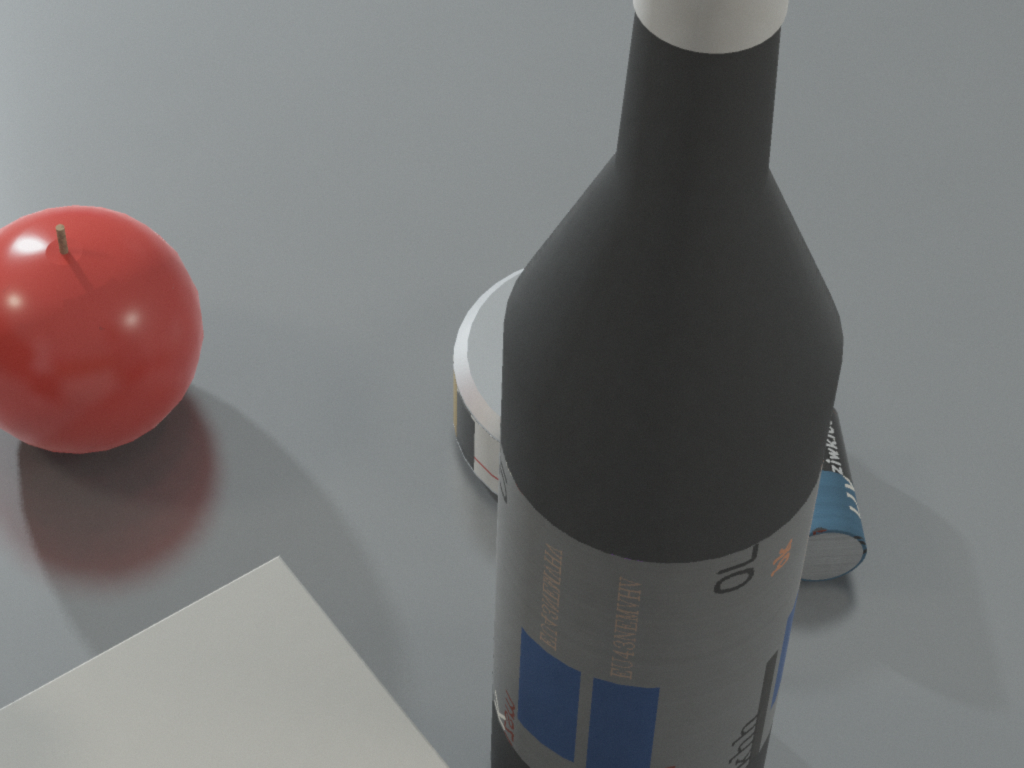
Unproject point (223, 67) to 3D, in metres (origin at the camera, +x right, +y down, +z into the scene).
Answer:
(-0.101, -0.111, 0.878)

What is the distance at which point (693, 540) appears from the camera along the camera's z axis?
55.7cm

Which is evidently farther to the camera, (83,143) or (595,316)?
(83,143)

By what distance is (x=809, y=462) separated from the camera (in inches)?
22.07

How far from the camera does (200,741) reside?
0.63 m

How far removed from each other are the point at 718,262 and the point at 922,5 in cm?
42.2

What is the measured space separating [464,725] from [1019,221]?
0.27 m

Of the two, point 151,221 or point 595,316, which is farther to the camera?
point 151,221

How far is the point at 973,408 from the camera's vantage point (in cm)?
78.7

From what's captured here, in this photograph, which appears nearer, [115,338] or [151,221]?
[115,338]

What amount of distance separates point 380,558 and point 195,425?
0.253 feet

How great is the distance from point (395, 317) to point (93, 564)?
13.1cm

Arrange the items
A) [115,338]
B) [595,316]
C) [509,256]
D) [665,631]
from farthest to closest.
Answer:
[509,256]
[115,338]
[665,631]
[595,316]

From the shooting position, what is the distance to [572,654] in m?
0.60

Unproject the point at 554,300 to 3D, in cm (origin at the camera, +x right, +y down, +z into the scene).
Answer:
(0.9, -1.8, 53.7)

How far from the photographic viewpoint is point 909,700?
718mm

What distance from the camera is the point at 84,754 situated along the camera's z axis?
0.63 meters

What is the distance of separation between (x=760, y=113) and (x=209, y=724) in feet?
0.77

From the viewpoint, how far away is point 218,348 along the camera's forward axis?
79.6 cm

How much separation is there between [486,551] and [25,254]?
0.529 feet

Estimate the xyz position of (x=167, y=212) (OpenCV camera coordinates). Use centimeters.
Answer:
(-11.5, -5.7, 83.3)

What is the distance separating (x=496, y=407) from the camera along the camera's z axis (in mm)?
738

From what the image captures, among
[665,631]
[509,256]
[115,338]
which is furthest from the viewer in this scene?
[509,256]
